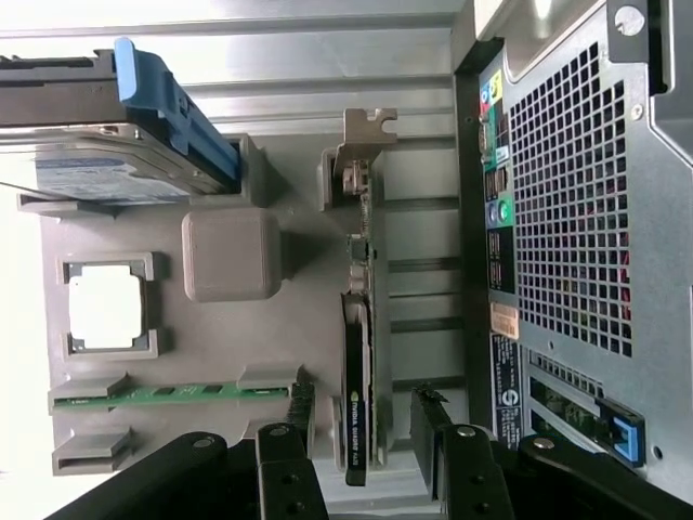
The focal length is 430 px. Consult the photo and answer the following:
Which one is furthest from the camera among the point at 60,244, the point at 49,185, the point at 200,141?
the point at 60,244

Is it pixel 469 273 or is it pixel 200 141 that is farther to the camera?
pixel 469 273

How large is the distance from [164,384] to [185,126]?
0.18 meters

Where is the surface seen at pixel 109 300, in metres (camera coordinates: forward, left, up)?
(0.251, 0.140, -0.021)

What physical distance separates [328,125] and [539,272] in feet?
0.52

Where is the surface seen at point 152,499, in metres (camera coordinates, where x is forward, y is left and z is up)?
(0.077, 0.035, -0.043)

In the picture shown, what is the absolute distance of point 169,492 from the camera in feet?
0.27

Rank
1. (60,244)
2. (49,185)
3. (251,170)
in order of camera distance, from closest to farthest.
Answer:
(49,185) < (251,170) < (60,244)

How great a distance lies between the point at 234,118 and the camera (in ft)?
0.90

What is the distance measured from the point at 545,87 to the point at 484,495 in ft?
0.58

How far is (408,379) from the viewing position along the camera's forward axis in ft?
0.92

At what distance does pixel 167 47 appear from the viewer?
10.72 inches

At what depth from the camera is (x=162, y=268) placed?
267 millimetres

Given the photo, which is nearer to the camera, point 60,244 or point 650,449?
point 650,449

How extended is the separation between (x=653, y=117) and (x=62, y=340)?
30.6 cm

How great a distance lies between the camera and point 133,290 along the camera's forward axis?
252mm

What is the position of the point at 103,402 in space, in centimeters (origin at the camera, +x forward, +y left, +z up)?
(24.3, 13.9, -7.9)

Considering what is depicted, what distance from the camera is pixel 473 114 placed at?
10.25 inches

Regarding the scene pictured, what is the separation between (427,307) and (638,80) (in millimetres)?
177

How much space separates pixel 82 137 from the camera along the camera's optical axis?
4.97 inches

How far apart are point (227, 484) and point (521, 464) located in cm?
6.6

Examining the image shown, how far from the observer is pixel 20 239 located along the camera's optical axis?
0.892ft

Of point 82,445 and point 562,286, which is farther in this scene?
point 82,445
